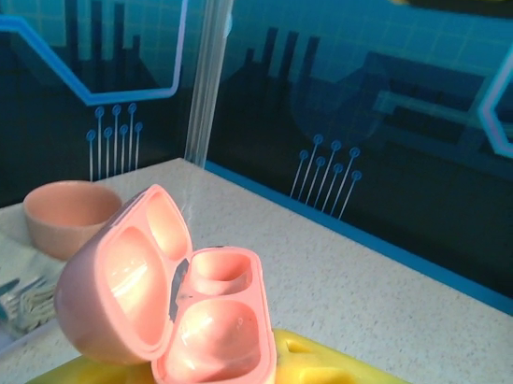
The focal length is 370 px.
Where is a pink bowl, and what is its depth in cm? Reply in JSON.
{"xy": [69, 213], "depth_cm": 49.1}
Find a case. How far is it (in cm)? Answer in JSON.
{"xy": [214, 339], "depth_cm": 7.3}
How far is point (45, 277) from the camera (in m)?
0.402
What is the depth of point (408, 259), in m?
0.635
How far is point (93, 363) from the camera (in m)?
0.072
